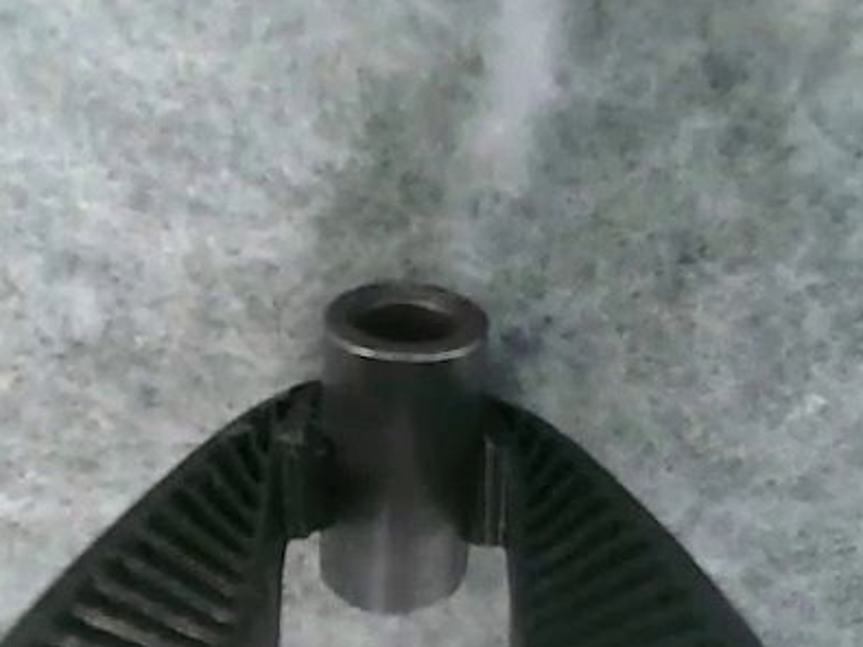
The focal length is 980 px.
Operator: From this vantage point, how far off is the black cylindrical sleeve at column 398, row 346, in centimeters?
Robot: 10.6 centimeters
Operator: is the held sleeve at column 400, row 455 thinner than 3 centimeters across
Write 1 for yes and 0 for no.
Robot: 1
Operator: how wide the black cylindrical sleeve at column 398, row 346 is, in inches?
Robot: 0.7 inches
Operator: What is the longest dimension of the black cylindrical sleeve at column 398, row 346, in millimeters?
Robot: 39 millimeters
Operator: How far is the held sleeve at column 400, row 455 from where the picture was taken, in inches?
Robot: 4.3 inches
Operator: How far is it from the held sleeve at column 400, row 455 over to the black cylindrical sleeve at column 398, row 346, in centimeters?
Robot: 1.3 centimeters
